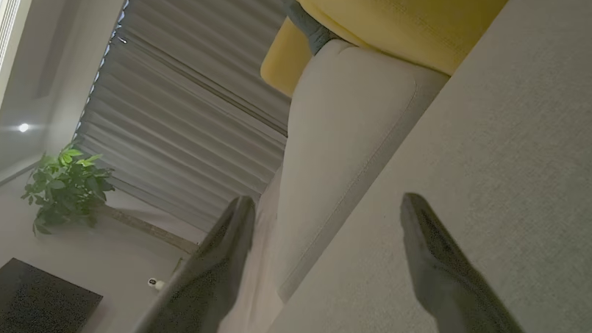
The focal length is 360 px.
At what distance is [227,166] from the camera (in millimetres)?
4155

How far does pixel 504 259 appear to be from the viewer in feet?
0.673

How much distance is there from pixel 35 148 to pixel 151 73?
5.059 ft

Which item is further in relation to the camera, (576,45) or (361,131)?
(361,131)

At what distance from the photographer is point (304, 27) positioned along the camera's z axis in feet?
7.801

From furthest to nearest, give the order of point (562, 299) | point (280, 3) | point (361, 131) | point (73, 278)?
point (280, 3) → point (73, 278) → point (361, 131) → point (562, 299)

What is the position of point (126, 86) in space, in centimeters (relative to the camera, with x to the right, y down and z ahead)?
(-174.3, -82.8, 389.1)

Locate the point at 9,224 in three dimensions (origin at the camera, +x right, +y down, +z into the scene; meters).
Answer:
(-2.390, 0.487, 3.122)

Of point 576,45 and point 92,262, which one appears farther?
point 92,262

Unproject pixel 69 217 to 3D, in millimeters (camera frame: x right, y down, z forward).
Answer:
(-2071, 474, 3430)

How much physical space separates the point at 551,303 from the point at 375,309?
150 millimetres

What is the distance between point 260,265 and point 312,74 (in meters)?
1.352

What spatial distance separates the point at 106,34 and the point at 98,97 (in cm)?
65.6

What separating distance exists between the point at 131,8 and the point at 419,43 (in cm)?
379.4

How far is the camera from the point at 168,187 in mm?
4267

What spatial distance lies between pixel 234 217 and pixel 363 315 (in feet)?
0.822

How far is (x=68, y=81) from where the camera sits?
152.29 inches

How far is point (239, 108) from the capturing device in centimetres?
390.4

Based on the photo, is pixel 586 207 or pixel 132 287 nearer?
pixel 586 207

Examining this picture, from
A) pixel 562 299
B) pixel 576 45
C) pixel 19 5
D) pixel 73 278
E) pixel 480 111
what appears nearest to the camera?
pixel 562 299

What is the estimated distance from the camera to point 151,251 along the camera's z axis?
372.0cm

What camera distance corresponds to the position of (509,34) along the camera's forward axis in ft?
1.113

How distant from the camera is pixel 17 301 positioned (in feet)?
8.357
